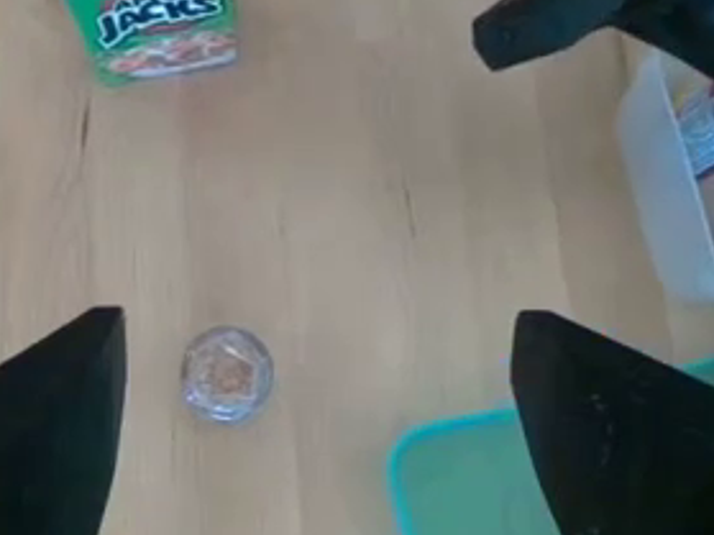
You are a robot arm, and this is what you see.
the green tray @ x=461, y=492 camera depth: 40.8 cm
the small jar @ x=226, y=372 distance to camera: 34.9 cm
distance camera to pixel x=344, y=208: 42.6 cm
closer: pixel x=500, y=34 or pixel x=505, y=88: pixel x=500, y=34
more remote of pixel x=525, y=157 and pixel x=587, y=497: pixel x=525, y=157
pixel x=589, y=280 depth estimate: 43.5 cm
